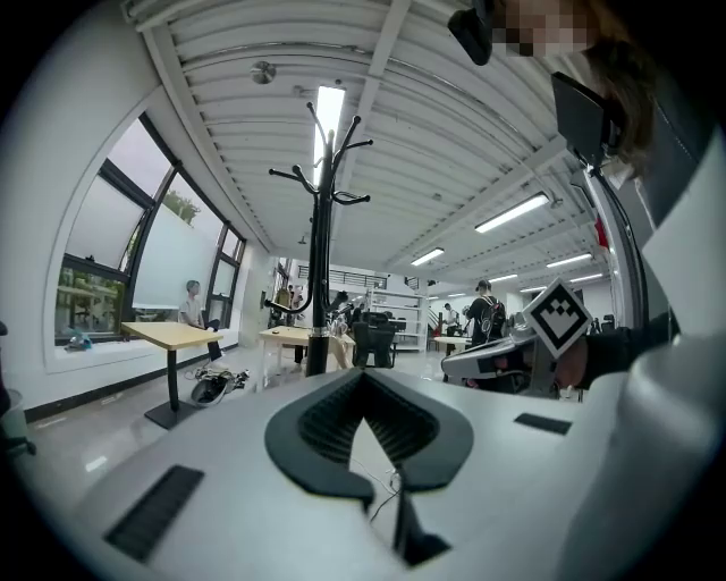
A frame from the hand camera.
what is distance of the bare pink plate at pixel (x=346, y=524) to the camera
I'd need a view that shows the bare pink plate, and this one doesn't.

Compute the depth of the surface at (x=229, y=364) in camera coordinates.
2.15 m

At what distance from the camera does the surface at (x=246, y=185) appear?
2.25 m

Which of these is closer to the viewer: the coat rack at pixel (x=320, y=251) or the surface at (x=361, y=173)?
the coat rack at pixel (x=320, y=251)

